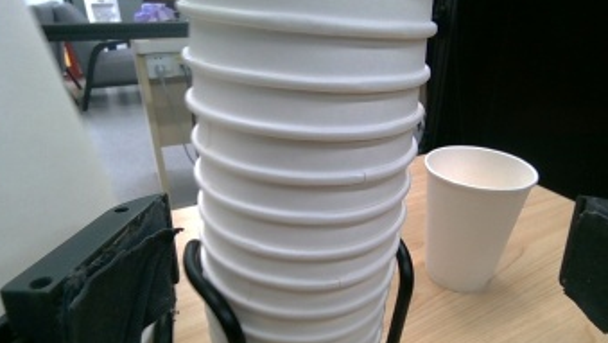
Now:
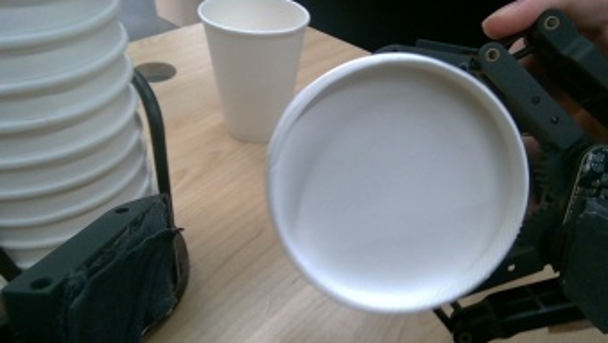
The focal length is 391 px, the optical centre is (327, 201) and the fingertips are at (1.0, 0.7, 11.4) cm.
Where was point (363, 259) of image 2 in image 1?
out of view
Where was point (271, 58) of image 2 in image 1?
[490, 213]
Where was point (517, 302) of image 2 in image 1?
out of view
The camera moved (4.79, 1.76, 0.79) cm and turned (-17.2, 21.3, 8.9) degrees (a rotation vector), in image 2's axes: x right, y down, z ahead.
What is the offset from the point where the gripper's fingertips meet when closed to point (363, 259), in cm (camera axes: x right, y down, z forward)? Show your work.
Same point in image 1: out of view, so can't triangulate
Depth ~ 9.6 cm
Right of the camera = (x - centre x) * depth / focal length = (363 - 327) * 9.6 / 391 = 0.9 cm
Down from the camera = (y - centre y) * depth / focal length = (259 - 201) * 9.6 / 391 = 1.4 cm
From the fingertips = (right, down, depth) - fingertips = (0.9, 1.4, 9.6) - (1.0, 0.7, 11.4) = (-0.1, 0.7, -1.8) cm
Is that point where the fingertips would close? yes
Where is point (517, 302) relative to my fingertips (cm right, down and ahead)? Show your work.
Same point in image 1: out of view, so can't triangulate
Depth ~ 15.2 cm
Right of the camera = (x - centre x) * depth / focal length = (517 - 327) * 15.2 / 391 = 7.4 cm
Down from the camera = (y - centre y) * depth / focal length = (302 - 201) * 15.2 / 391 = 3.9 cm
From the fingertips = (right, down, depth) - fingertips = (7.4, 3.9, 15.2) - (1.0, 0.7, 11.4) = (6.4, 3.2, 3.8) cm
Is that point where the fingertips would close? no
